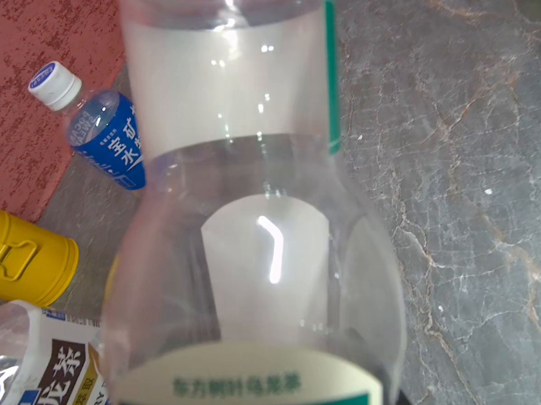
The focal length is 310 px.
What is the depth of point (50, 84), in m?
0.229
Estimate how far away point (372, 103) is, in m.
0.355
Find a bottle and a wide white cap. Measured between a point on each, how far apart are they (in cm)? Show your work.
Bottle: pixel (99, 123), depth ≈ 25.4 cm
Wide white cap: pixel (53, 84), depth ≈ 23.1 cm
Gap across the image ≈ 3.3 cm
Depth gap = 25.4 − 23.1 = 2.3 cm
Distance = √(gap across the image² + depth gap²) = √(3.3² + 2.3²) = 4.0 cm
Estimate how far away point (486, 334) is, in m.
0.217
